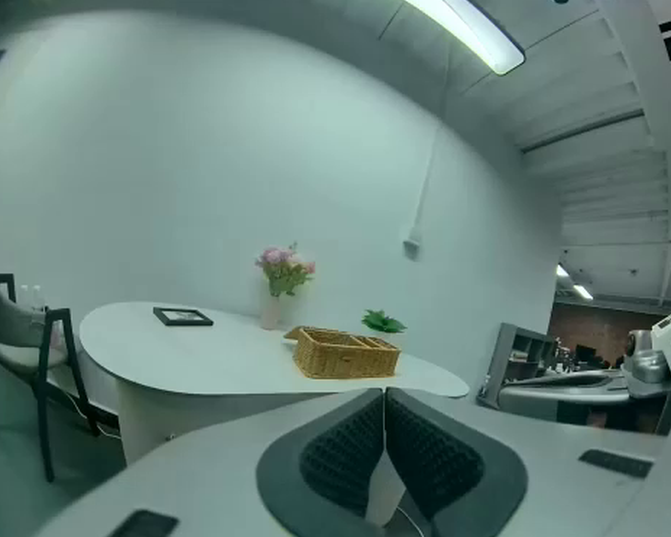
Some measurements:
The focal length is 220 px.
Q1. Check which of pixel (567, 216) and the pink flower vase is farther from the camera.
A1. It's pixel (567, 216).

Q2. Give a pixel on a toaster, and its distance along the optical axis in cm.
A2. I don't see any toaster in this image.

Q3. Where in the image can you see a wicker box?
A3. (343, 351)

